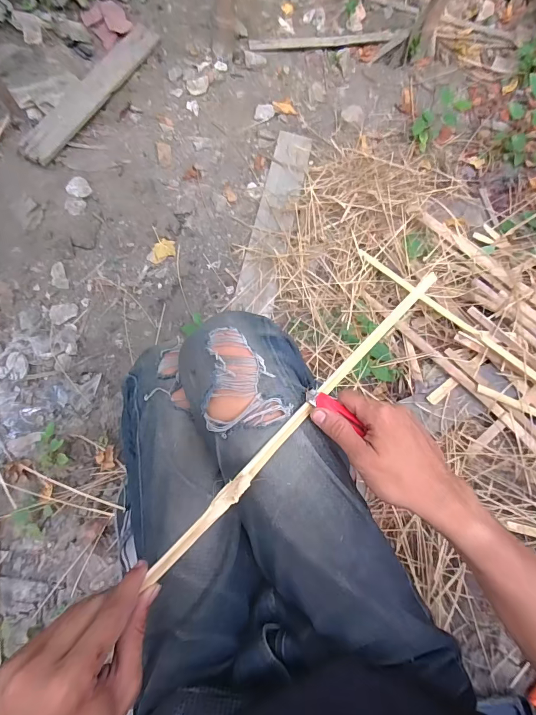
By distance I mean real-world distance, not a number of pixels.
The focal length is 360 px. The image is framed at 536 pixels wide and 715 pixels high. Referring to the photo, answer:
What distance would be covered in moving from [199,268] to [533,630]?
3.071 feet

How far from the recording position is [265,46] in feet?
3.83

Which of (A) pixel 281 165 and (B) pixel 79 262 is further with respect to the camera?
(A) pixel 281 165

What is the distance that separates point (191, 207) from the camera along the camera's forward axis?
1.04 meters

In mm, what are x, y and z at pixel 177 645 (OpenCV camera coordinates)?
(-94, 298, 374)

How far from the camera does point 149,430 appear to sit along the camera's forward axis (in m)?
0.43

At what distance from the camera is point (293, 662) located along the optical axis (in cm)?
36.6

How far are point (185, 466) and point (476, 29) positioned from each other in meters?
1.70

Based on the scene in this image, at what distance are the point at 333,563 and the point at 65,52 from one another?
1.49 metres

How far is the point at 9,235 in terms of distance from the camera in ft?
3.12

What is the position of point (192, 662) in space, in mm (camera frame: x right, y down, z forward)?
(-77, 311, 368)

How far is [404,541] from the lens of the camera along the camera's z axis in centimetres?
70.2

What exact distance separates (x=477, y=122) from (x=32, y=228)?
54.08 inches

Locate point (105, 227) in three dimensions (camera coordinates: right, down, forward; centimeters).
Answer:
(-45.1, -36.1, 100.1)

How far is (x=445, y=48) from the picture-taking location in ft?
4.03

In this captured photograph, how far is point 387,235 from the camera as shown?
0.97 metres

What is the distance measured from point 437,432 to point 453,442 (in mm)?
35

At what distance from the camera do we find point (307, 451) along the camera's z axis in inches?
14.13

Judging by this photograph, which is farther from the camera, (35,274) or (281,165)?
(281,165)

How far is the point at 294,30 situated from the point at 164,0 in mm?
427

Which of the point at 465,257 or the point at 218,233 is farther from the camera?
the point at 218,233

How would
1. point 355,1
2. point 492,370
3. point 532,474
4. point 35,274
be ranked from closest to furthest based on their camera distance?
point 532,474 < point 492,370 < point 35,274 < point 355,1

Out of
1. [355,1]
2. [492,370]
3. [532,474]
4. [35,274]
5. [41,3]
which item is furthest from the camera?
[355,1]
